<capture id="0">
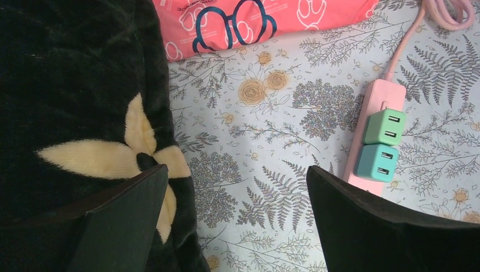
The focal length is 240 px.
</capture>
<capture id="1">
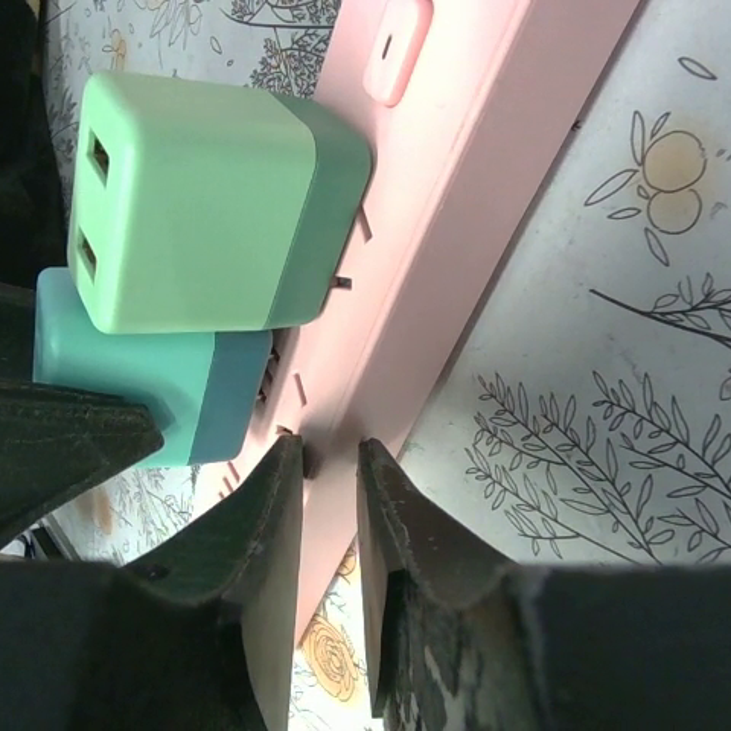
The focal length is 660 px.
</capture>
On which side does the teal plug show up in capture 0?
right

